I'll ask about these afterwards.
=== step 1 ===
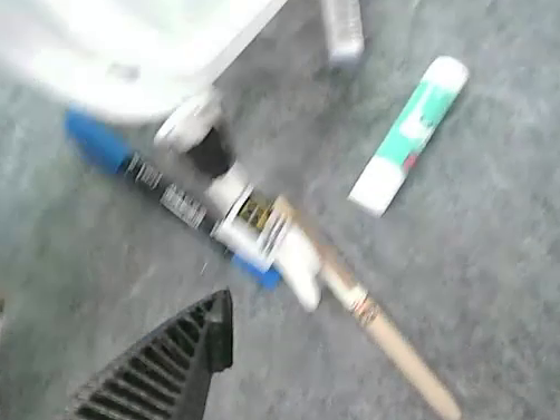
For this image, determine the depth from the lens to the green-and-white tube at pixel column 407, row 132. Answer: 26.8 centimetres
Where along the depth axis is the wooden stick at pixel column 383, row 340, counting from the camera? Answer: 25.3 centimetres
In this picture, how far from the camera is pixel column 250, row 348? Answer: 26.0 centimetres
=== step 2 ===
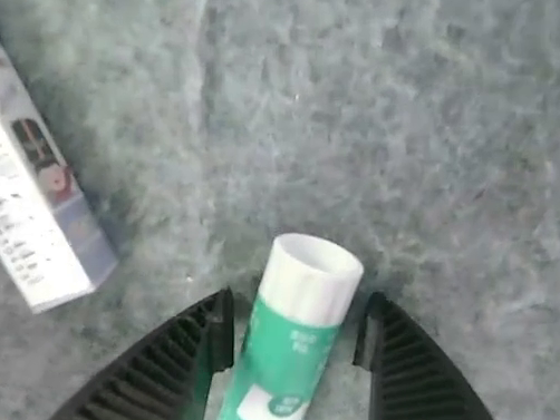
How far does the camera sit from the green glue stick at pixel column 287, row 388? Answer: 11.5 centimetres
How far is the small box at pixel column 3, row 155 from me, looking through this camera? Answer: 10.2 centimetres
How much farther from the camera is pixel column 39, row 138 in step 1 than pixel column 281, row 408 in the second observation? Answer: 16.2 centimetres
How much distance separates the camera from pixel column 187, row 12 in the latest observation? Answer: 10.9 centimetres
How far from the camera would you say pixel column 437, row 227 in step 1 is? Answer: 26.6 centimetres
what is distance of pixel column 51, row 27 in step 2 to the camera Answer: 11.0 centimetres
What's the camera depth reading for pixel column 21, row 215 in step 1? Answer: 27.3 centimetres
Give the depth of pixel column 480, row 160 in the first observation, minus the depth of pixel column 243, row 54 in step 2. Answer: 16.0 centimetres
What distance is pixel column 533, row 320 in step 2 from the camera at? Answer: 12.5 centimetres
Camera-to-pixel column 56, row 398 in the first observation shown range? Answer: 25.9 centimetres
